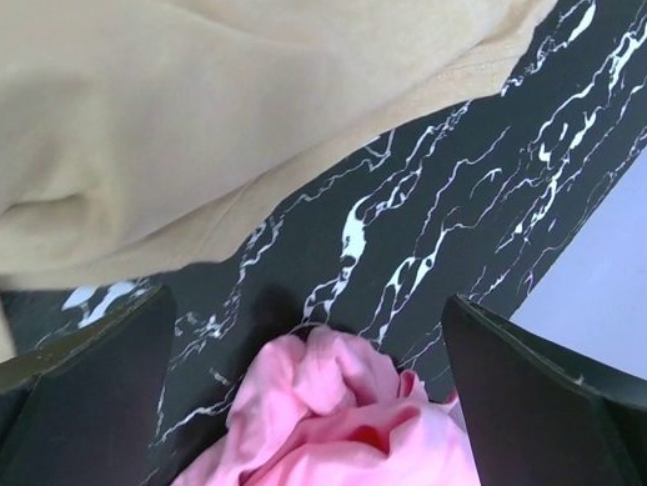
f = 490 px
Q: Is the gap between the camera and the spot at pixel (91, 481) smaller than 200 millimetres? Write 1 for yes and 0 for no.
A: 1
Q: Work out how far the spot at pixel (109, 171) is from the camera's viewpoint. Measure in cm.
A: About 14.7 centimetres.
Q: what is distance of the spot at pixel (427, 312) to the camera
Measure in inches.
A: About 12.2 inches.
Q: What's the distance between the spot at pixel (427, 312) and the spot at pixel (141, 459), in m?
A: About 0.218 metres.
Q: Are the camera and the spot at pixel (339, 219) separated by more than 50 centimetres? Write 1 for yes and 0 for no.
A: 0
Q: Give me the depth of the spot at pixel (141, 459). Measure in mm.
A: About 122 millimetres.
